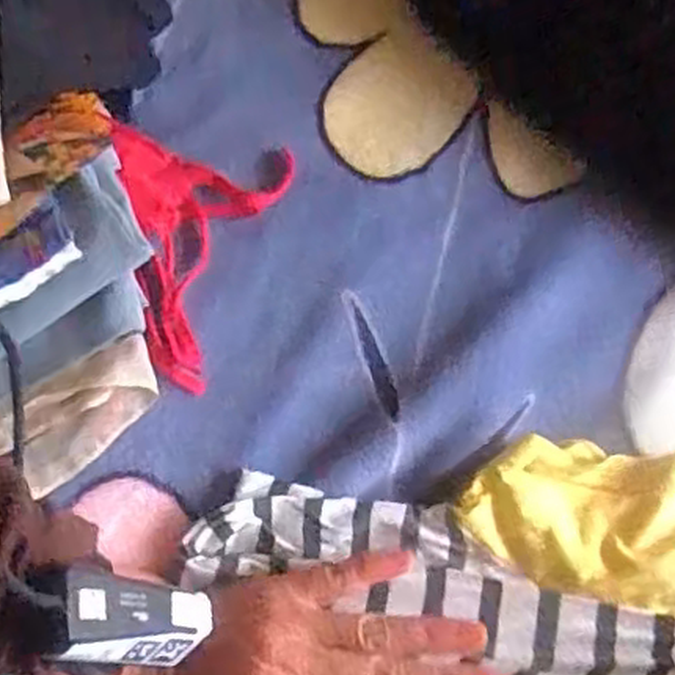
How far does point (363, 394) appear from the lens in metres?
0.414

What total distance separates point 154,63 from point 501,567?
29.2cm

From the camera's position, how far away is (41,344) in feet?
1.297

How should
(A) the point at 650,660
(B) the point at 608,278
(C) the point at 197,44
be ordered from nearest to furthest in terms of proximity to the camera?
(A) the point at 650,660, (B) the point at 608,278, (C) the point at 197,44

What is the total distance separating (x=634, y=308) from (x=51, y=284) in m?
0.263

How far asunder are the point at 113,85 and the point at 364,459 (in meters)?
0.210

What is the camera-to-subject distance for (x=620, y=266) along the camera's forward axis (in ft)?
1.397

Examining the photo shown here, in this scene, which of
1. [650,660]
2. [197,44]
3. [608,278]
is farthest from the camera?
[197,44]

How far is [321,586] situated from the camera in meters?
0.384

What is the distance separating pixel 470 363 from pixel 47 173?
7.82 inches

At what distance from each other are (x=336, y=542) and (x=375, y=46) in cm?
24.5

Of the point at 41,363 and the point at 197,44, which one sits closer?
the point at 41,363

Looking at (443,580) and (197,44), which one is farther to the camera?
(197,44)

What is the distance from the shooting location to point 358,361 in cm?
41.6

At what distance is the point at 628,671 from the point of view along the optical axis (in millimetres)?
376

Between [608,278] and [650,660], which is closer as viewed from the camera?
[650,660]

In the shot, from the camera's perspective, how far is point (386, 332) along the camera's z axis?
417 mm

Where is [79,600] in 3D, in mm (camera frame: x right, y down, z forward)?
(-93, 95, 311)

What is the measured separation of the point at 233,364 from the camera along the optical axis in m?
0.420

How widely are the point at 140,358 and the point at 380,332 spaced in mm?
110

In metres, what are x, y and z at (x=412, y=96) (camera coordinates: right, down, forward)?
(0.036, -0.115, 0.453)

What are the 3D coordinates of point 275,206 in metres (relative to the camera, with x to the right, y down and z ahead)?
(-0.029, -0.060, 0.430)

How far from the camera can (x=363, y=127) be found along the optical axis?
1.454 feet
